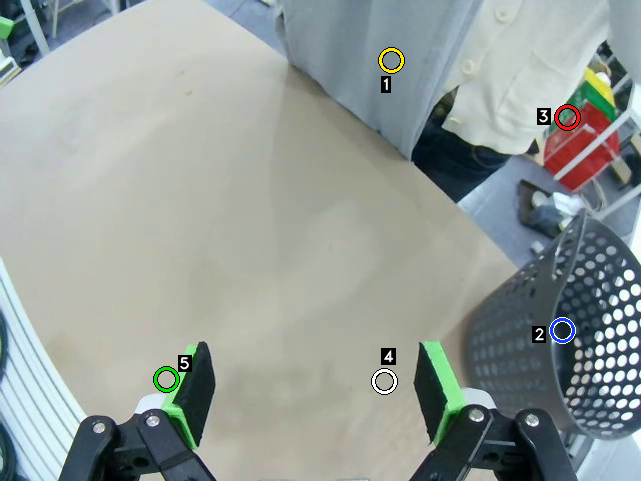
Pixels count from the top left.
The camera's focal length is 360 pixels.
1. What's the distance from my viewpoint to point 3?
around 1709 mm
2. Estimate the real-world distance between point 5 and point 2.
around 562 mm
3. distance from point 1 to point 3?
around 1974 mm
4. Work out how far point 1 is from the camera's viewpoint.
around 417 mm
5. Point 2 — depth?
around 466 mm
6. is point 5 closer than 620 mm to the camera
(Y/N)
Y
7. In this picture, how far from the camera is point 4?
around 428 mm
